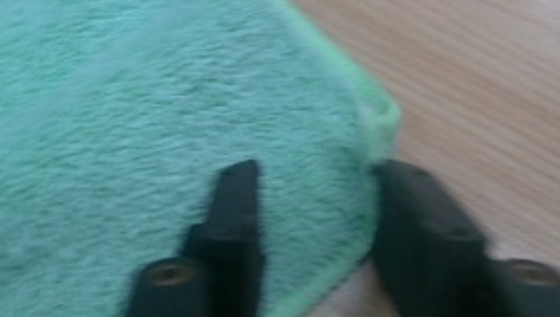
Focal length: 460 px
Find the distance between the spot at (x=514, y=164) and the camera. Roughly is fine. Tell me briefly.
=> Somewhere near 5 in.
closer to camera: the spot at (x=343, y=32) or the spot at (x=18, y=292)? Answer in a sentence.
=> The spot at (x=18, y=292) is closer.
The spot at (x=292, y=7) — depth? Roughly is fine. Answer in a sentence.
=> It's roughly 6 in from the lens.
